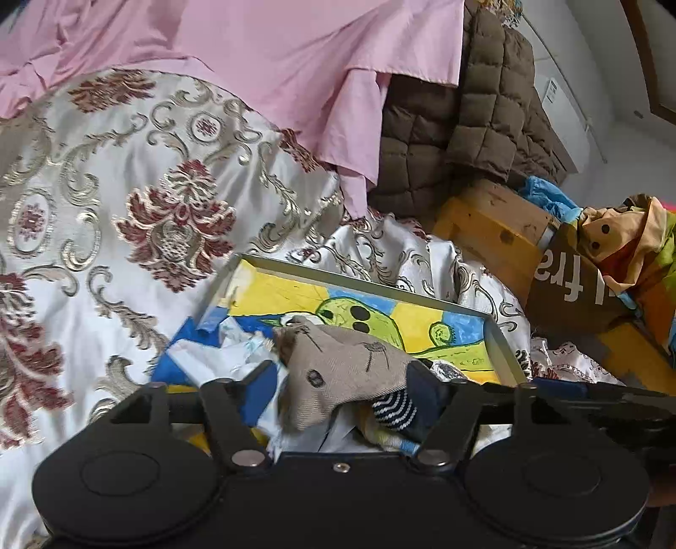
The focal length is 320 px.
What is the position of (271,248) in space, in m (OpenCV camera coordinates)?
(-0.102, -0.060, 0.445)

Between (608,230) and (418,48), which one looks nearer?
(608,230)

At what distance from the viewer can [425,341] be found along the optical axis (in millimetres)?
371

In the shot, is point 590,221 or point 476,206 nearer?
point 590,221

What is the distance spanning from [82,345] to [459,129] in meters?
0.692

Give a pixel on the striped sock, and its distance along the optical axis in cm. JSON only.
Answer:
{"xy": [395, 407], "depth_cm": 20.1}

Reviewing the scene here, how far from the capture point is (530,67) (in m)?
0.513

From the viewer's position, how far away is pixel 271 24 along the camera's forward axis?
2.005 ft

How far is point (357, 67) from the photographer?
1.797 feet

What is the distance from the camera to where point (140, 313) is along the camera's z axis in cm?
27.1

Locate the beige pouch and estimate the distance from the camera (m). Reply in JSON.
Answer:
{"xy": [342, 372], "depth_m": 0.194}

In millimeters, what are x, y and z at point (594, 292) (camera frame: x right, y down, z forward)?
(369, 3, 351)

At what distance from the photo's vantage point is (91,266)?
26.9 centimetres

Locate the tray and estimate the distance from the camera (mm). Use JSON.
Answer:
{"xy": [380, 291], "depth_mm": 400}

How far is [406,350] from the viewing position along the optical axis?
35.2 centimetres

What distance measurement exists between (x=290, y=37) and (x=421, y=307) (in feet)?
2.628

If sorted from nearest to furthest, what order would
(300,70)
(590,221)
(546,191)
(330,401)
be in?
(330,401) → (590,221) → (546,191) → (300,70)

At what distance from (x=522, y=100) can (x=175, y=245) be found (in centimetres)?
70.4

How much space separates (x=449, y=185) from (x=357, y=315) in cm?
43.1

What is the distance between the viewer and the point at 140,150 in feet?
1.073
